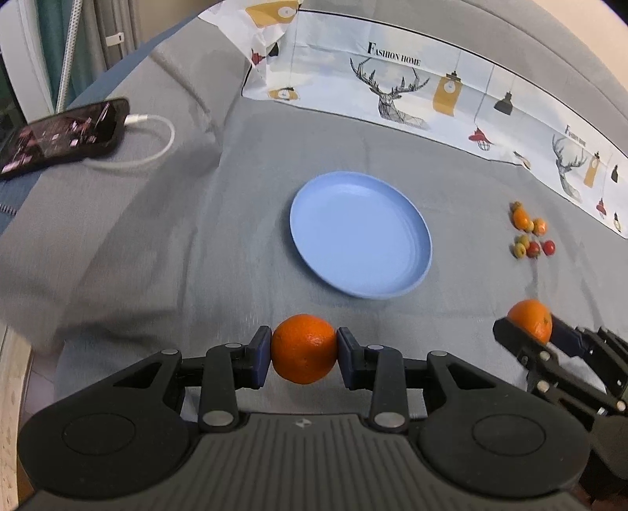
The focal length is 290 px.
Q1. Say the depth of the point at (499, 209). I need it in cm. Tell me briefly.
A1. Relative to the camera, the point at (499, 209) sits at a depth of 47.5 cm.

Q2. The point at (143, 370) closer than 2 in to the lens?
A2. No.

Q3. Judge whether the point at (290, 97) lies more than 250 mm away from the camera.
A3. Yes.

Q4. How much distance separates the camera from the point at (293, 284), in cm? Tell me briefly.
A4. The distance between the lens and the point at (293, 284) is 33.6 cm.

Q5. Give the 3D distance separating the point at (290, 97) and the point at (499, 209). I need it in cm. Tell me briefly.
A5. A string stretched from the point at (290, 97) to the point at (499, 209) would measure 47.2 cm.

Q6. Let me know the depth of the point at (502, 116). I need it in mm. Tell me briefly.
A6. The camera sees the point at (502, 116) at a depth of 559 mm.

